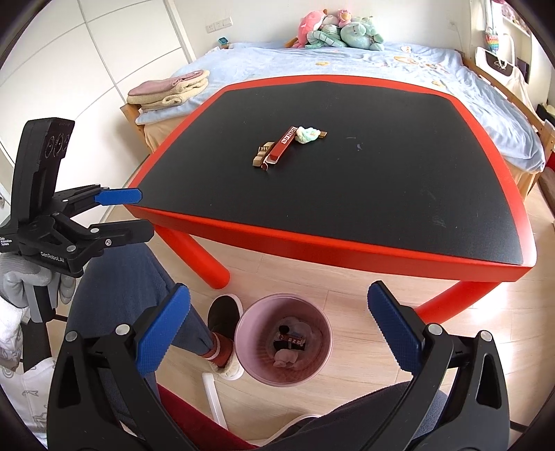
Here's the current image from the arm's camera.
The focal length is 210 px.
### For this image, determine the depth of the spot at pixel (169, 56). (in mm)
1238 millimetres

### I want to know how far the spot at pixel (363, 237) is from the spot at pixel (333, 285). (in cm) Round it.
48 centimetres

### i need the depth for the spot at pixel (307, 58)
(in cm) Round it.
84 centimetres

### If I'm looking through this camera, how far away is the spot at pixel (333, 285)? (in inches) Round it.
25 inches

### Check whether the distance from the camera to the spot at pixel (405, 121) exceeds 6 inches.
yes

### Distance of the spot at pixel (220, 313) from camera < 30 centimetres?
no

